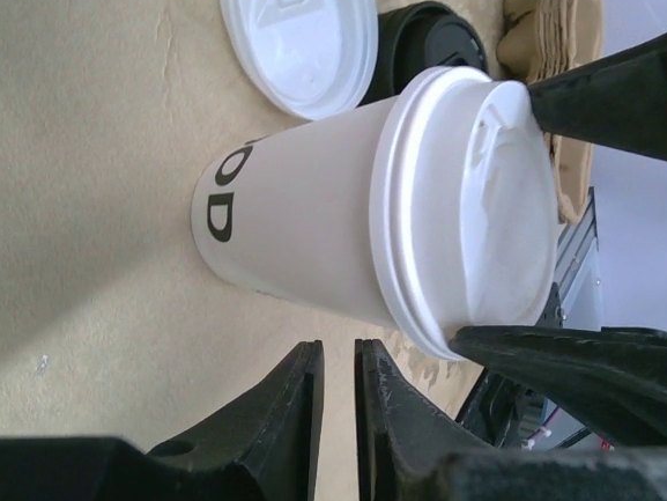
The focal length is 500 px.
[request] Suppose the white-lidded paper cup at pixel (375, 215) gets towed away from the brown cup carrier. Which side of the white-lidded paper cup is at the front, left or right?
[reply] Left.
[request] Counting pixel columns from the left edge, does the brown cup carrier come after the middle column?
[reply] Yes.
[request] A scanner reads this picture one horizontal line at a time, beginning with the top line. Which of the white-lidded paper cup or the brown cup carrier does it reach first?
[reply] The brown cup carrier.
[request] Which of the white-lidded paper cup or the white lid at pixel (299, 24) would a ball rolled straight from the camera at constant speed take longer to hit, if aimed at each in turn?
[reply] The white lid.
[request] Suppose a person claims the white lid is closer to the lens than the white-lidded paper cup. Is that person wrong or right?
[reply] Wrong.
